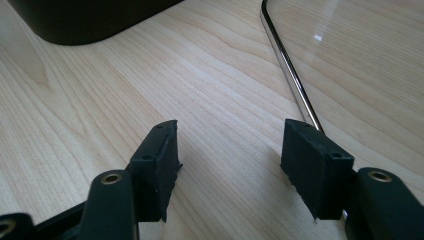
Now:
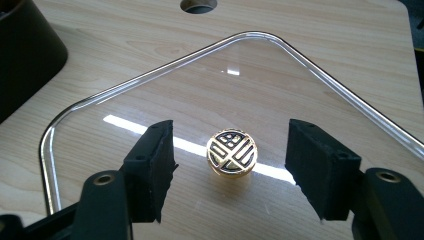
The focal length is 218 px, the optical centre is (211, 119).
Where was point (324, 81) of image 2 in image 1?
out of view
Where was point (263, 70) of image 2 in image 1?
out of view
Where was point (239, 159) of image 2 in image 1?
moved
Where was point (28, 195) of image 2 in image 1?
[252, 43]
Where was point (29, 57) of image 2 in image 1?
out of view
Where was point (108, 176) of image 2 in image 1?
on the gripper
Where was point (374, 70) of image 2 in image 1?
out of view
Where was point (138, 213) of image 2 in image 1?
on the gripper
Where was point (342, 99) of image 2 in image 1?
out of view
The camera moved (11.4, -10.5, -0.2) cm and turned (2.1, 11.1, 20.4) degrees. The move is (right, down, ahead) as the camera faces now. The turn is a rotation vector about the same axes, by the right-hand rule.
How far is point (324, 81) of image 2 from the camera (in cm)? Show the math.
In image 1: out of view, so can't triangulate
Depth by eye ≈ 20.7 cm
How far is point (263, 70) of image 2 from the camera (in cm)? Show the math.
In image 1: out of view, so can't triangulate
Depth by eye ≈ 21.8 cm
